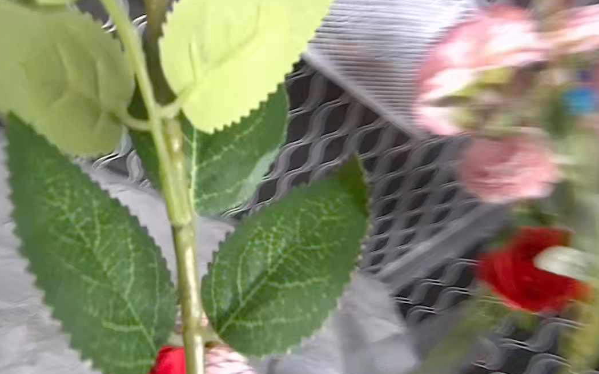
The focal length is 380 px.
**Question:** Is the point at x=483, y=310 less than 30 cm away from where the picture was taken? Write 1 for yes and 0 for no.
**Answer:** 0

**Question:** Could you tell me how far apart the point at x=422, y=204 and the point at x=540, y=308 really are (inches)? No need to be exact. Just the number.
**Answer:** 17

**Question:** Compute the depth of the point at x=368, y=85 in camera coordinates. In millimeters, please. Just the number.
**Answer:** 411

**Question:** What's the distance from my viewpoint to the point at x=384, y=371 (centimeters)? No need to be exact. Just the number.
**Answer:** 61

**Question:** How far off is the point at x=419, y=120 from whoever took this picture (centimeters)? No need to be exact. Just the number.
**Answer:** 29

